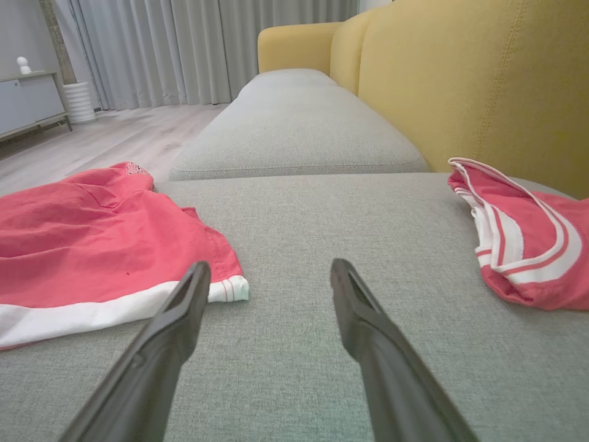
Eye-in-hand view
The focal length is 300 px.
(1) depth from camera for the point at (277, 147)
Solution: 65.8 cm.
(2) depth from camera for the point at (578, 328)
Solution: 20.3 cm.
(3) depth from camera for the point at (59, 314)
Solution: 19.4 cm.
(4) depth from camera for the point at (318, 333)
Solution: 19.4 cm.
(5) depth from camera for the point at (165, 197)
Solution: 29.3 cm.
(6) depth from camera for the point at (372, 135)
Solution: 70.3 cm.
